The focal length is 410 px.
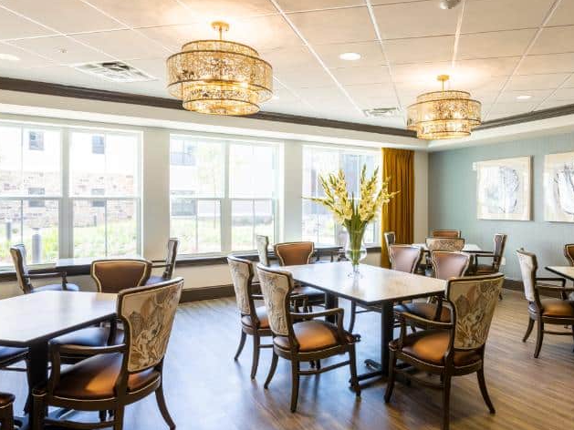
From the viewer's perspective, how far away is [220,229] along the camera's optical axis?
268 inches

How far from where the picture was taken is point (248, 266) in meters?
3.36

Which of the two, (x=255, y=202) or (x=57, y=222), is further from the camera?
(x=255, y=202)

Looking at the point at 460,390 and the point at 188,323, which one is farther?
the point at 188,323

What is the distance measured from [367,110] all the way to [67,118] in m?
4.01

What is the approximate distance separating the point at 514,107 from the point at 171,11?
4.63 meters

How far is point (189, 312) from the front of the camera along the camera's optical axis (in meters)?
5.62

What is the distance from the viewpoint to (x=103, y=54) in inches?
155

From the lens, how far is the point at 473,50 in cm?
336

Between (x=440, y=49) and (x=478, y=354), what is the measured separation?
97.9 inches

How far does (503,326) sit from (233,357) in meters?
3.12

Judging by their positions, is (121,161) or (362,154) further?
(362,154)

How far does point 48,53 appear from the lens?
3976mm

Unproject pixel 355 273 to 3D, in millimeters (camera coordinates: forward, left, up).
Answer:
(3869, -670, -565)

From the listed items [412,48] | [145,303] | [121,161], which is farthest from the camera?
[121,161]

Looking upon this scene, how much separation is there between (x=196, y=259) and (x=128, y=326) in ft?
13.6

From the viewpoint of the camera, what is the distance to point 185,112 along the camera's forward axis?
579 cm

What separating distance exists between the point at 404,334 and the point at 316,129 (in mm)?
4314

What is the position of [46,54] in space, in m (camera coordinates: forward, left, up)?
(4.01, 2.12, 1.45)

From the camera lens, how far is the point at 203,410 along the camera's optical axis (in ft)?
9.67

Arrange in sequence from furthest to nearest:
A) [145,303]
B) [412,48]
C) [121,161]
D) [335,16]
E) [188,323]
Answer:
[121,161], [188,323], [412,48], [335,16], [145,303]

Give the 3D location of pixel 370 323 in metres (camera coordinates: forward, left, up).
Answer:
(4.90, -1.04, -1.33)

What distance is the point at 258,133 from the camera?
6.39m
